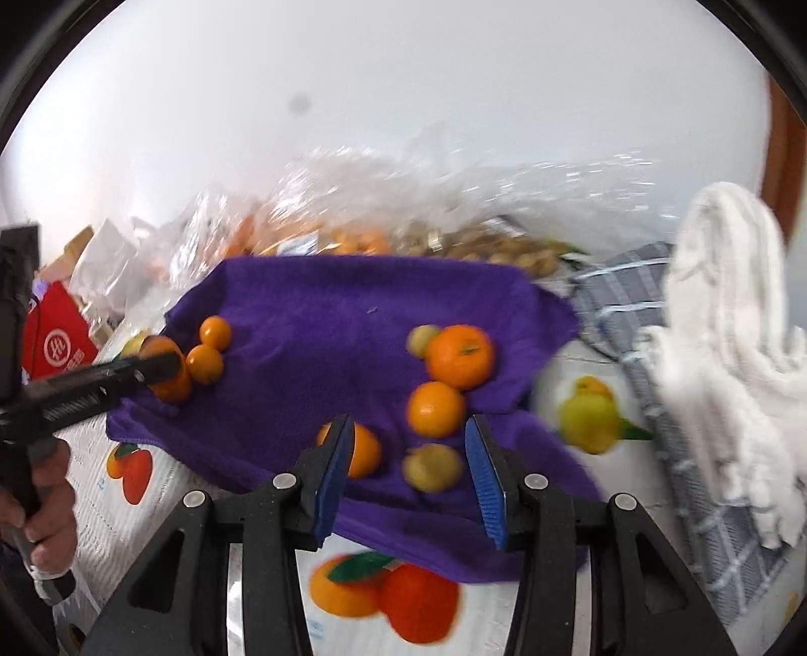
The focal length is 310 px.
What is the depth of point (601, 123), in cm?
23.0
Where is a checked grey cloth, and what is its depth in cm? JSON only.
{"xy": [631, 303], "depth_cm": 20.1}
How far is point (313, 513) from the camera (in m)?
0.064
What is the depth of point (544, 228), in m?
0.276
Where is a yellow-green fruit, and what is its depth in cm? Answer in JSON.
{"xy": [434, 467], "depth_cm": 15.1}
